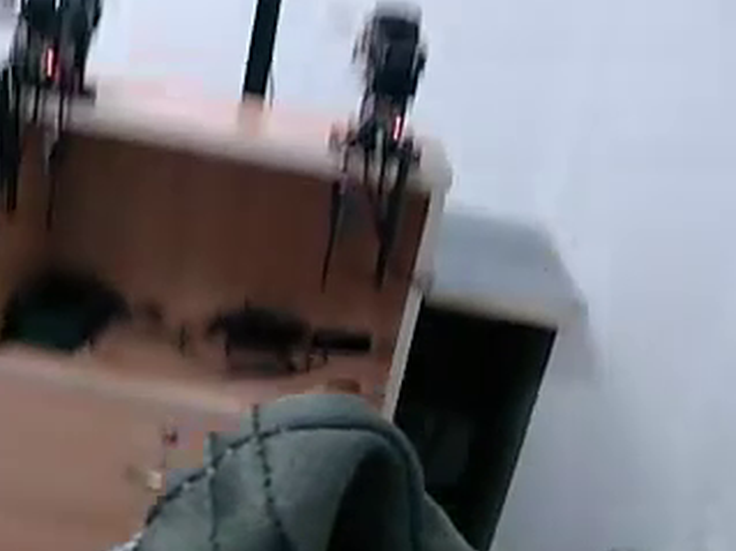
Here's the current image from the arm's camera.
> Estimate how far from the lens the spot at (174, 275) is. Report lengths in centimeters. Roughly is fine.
About 128 centimeters
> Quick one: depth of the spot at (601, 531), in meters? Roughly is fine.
About 1.66 meters
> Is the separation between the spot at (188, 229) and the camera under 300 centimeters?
Yes
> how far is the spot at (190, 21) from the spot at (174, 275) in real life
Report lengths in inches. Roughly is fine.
About 17 inches
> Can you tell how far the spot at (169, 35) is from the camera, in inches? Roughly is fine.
About 60 inches
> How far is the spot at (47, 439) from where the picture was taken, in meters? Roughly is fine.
About 1.13 meters
